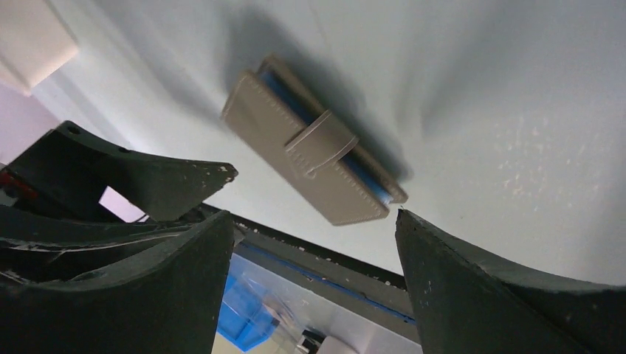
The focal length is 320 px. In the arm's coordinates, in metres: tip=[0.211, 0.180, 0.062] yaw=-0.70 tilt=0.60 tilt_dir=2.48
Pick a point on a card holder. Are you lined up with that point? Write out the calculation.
Card holder: at (311, 150)
Going straight down, the gripper lands at: (343, 178)
Gap right in the picture ≈ -0.018 m
Gap up in the picture ≈ 0.011 m
Picture right, in the arm's axes = (cos(yaw), sin(yaw)) = (cos(-0.70), sin(-0.70)) = (0.765, -0.644)
Picture up, in the arm's axes = (-sin(yaw), cos(yaw)) = (0.644, 0.765)
Move = gap right × picture right + gap up × picture up = -0.018 × (0.765, -0.644) + 0.011 × (0.644, 0.765) = (-0.007, 0.020) m
New position = tip + move = (0.211, 0.180) + (-0.007, 0.020) = (0.204, 0.200) m
Distance to move = √((-0.007)² + 0.020²) = 0.021 m
Lined up (within 0.02 m)? 0.021 ≥ 0.02, so no
